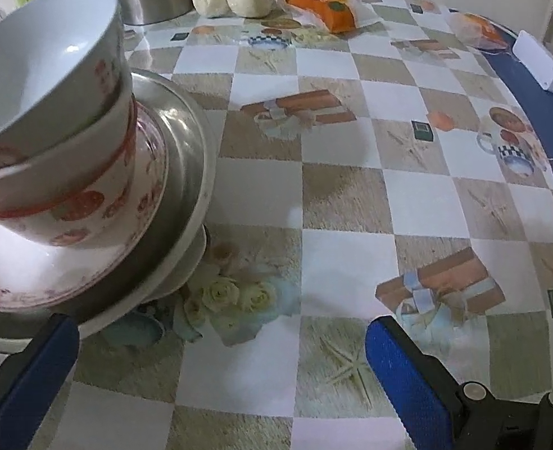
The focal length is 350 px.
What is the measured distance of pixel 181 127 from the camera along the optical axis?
0.214m

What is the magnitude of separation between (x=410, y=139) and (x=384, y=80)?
9.0 centimetres

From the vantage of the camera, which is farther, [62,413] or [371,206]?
[371,206]

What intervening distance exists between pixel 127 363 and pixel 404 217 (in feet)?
0.688

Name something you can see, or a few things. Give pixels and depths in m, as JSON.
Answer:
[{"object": "plain white bowl", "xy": [22, 82], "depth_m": 0.141}, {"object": "metal plate", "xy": [179, 133], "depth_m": 0.212}, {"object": "floral plate", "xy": [16, 268], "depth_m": 0.169}, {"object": "orange packet", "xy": [331, 12], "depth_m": 0.365}, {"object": "strawberry bowl", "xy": [83, 206], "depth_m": 0.144}]

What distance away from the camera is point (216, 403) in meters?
0.170

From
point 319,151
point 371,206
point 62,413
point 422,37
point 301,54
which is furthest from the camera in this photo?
point 422,37

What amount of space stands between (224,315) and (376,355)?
112 mm

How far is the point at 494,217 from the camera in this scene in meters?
0.247

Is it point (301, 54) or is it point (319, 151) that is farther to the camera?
point (301, 54)

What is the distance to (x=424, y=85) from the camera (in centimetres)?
33.7

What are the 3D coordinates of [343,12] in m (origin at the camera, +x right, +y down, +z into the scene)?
(0.094, -0.262, 0.369)

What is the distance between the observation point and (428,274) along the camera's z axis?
0.219 m

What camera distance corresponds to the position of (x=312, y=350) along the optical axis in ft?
0.625

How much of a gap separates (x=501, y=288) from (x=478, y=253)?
3.3 centimetres

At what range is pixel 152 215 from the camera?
17.3 centimetres

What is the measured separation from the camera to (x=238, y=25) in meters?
0.396

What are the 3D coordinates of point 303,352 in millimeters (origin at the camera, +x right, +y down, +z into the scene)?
(17, 73, 189)
